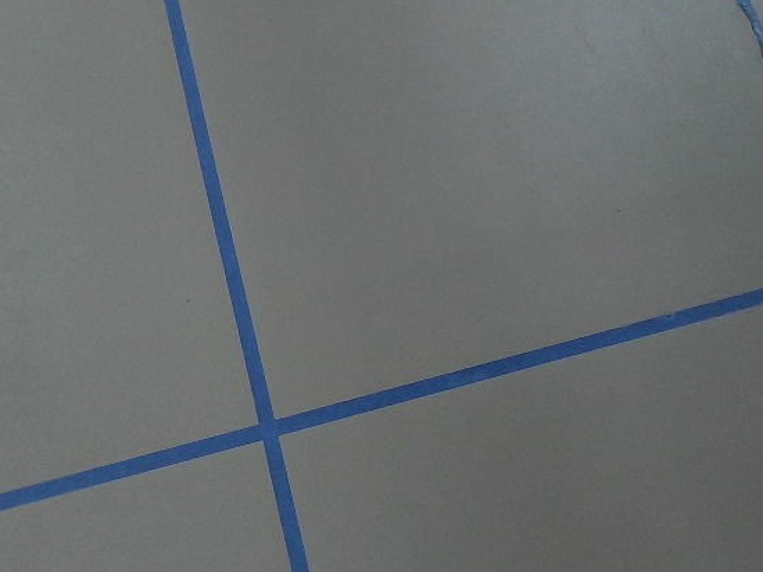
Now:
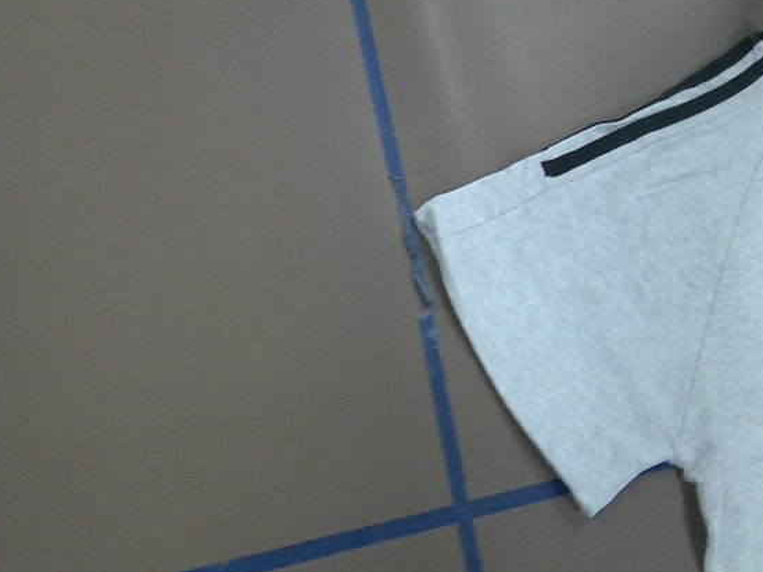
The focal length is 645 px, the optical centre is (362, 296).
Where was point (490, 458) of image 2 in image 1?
out of view
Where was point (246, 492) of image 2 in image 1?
[676, 262]
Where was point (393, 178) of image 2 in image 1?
[742, 4]
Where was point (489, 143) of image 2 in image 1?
out of view
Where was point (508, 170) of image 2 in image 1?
out of view
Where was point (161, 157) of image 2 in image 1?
[551, 16]
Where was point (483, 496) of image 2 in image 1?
out of view
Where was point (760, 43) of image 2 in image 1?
out of view
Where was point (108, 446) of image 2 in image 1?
[564, 236]
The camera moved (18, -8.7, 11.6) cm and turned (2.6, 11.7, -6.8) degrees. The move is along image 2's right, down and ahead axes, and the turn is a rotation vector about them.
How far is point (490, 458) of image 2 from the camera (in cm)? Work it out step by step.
Same point in image 1: out of view, so can't triangulate
Depth ≈ 38.1 cm
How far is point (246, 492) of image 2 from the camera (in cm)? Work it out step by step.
Same point in image 1: (676, 262)
Lens distortion: small
Corrected for the turn = (676, 262) rotated by (-2.6, -11.7, 6.8) degrees = (526, 320)
Shift in x = 526 − 246 = 280 px
Pixels from centre = 526 − 362 = 164 px
Depth = (focal length × move right − pixels from centre × move ahead) ÷ shift = (645 × 18 − 164 × 11.6) ÷ 280 = (11610 − 1902.4) ÷ 280 = 9707.6 ÷ 280 = 34.7 cm
